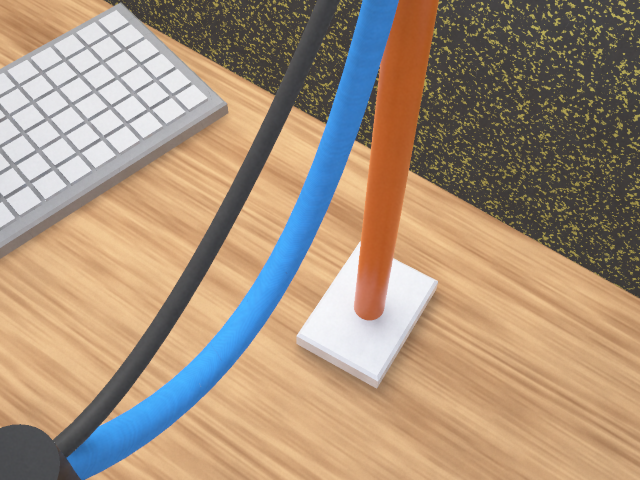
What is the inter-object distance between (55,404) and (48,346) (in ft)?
0.124

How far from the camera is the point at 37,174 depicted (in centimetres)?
56.6

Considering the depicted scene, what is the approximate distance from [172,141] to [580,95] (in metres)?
0.335

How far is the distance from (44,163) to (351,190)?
203 millimetres

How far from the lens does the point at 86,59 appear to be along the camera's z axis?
61.8 cm

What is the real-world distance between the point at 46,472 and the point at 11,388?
327 mm

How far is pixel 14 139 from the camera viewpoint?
0.584 metres

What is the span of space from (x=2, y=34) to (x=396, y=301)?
366mm

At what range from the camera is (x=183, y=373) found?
28.8 cm

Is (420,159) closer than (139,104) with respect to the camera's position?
No

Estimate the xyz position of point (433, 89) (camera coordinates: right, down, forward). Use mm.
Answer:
(105, -140, 808)

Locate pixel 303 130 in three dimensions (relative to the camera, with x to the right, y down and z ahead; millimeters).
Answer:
(-12, -77, 610)

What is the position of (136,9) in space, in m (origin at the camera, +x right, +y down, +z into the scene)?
(-0.215, -0.270, 1.020)

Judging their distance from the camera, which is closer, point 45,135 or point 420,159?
point 45,135

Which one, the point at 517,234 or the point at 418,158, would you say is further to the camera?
the point at 418,158

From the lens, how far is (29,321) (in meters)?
0.530

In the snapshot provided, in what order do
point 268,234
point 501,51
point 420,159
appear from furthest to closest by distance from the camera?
point 420,159 → point 501,51 → point 268,234

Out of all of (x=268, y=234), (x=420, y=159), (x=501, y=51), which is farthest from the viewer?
(x=420, y=159)

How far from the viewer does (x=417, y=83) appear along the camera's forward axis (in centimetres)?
34.1

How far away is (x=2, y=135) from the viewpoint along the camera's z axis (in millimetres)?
582

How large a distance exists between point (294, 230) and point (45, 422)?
10.11 inches

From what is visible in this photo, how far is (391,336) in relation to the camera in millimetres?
512

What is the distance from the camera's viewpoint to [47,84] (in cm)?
60.6
